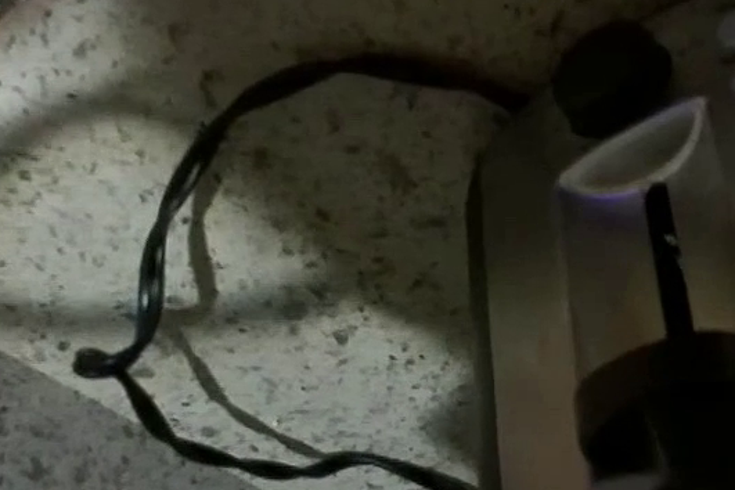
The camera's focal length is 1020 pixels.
Question: How much jaw opening does the black knob require in millimeters? Digits only.
Answer: 28

